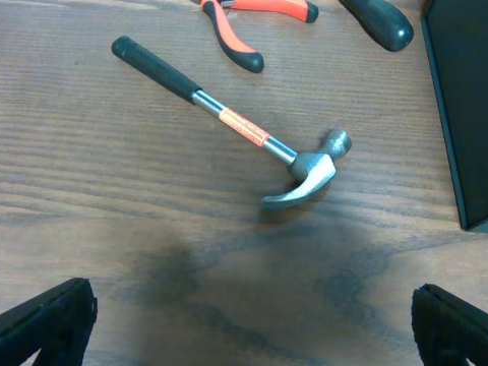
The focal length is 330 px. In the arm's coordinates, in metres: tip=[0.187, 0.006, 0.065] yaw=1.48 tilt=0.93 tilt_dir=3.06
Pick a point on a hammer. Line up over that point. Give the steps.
Hammer: pixel (310, 166)
Spot straight below the gripper: (255, 322)
Offset right in the image ≈ 0.031 m
Offset up in the image ≈ 0.078 m
Image right, in the arm's axes = (cos(yaw), sin(yaw)) = (cos(1.48), sin(1.48)) = (0.091, 0.996)
Image up, in the arm's axes = (-sin(yaw), cos(yaw)) = (-0.996, 0.091)
Move = offset right × image right + offset up × image up = 0.031 × (0.091, 0.996) + 0.078 × (-0.996, 0.091) = (-0.075, 0.038) m
New position = tip + move = (0.187, 0.006) + (-0.075, 0.038) = (0.112, 0.044) m
Length of the move = √((-0.075)² + 0.038²) = 0.084 m
Lined up before the move (within 0.02 m)? 0.084 ≥ 0.02, so no
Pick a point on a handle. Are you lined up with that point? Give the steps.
Handle: pixel (129, 51)
Spot straight below the gripper: (255, 322)
Offset right in the image ≈ -0.090 m
Offset up in the image ≈ 0.177 m
Image right, in the arm's axes = (cos(yaw), sin(yaw)) = (cos(1.48), sin(1.48)) = (0.091, 0.996)
Image up, in the arm's axes = (-sin(yaw), cos(yaw)) = (-0.996, 0.091)
Move = offset right × image right + offset up × image up = -0.090 × (0.091, 0.996) + 0.177 × (-0.996, 0.091) = (-0.184, -0.074) m
New position = tip + move = (0.187, 0.006) + (-0.184, -0.074) = (0.003, -0.068) m
Length of the move = √((-0.184)² + (-0.074)²) = 0.198 m
Lined up (within 0.02 m)? 0.198 ≥ 0.02, so no
